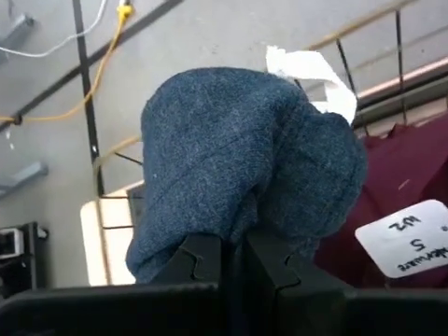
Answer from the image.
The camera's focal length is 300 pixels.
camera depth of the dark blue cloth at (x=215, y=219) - 86 millimeters
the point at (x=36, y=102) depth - 2073 millimeters
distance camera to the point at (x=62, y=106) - 1934 millimeters
